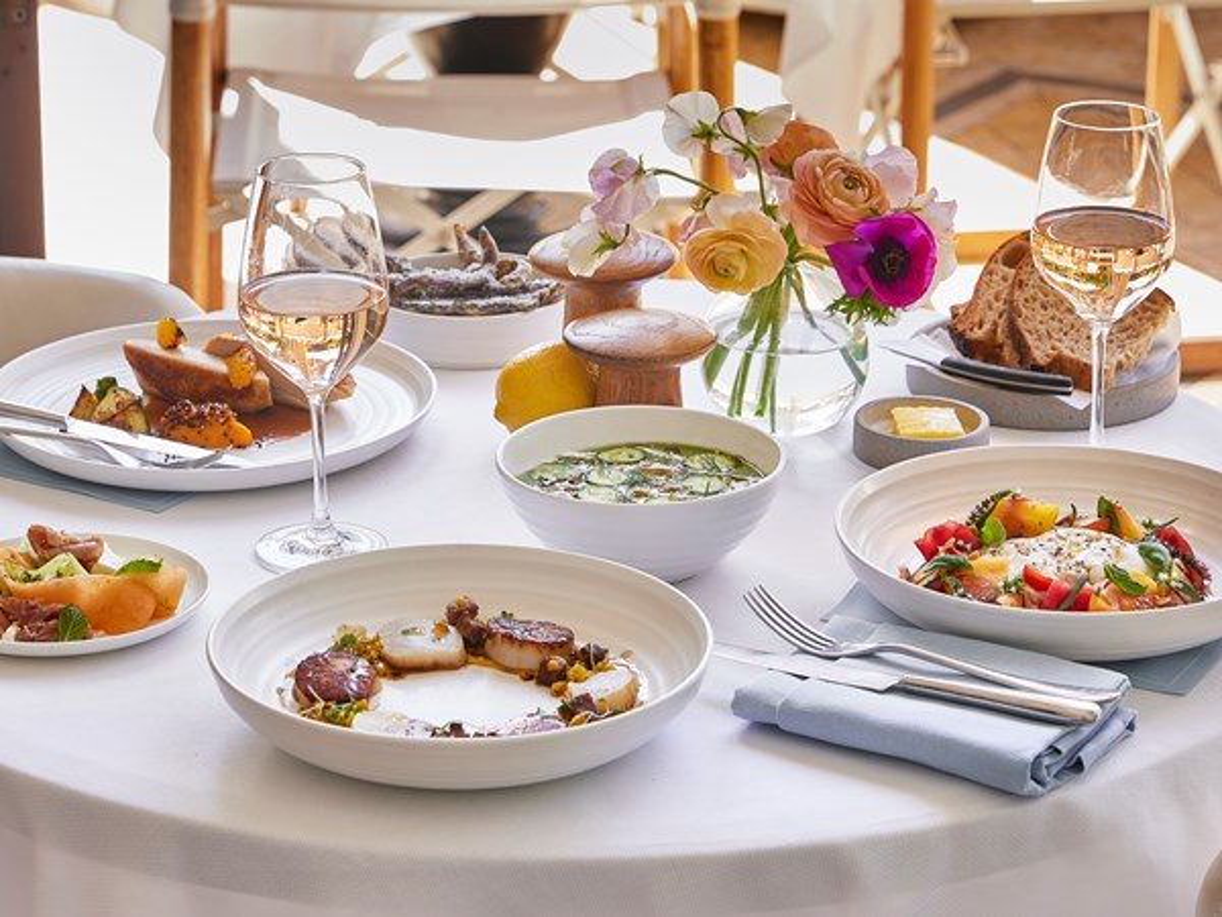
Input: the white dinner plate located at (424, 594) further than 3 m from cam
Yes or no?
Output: No.
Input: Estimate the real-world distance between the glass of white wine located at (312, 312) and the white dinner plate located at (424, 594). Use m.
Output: 0.16 m.
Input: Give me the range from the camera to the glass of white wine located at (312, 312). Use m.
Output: 1.58 m.
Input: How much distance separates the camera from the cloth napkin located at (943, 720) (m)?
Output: 1.41 m.
